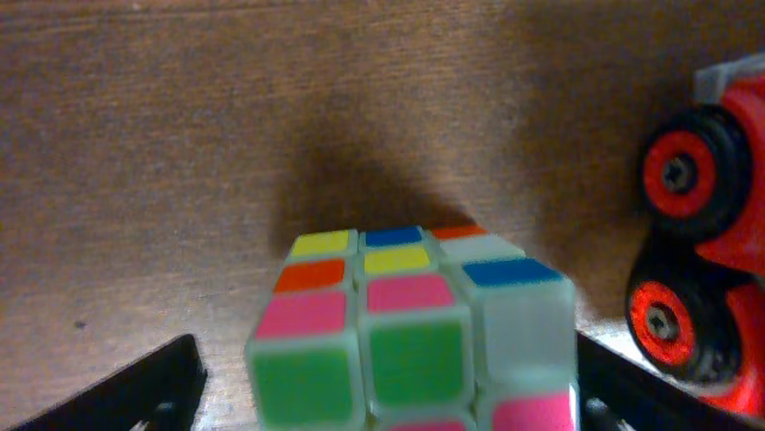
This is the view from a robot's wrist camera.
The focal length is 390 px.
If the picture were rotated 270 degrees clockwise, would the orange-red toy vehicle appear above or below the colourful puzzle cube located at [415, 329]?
above

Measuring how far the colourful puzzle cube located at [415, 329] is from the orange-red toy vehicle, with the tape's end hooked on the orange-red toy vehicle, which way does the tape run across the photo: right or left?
left

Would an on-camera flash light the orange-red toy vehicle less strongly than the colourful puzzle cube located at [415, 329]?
yes

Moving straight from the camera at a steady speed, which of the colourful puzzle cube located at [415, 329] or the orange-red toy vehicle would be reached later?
the orange-red toy vehicle

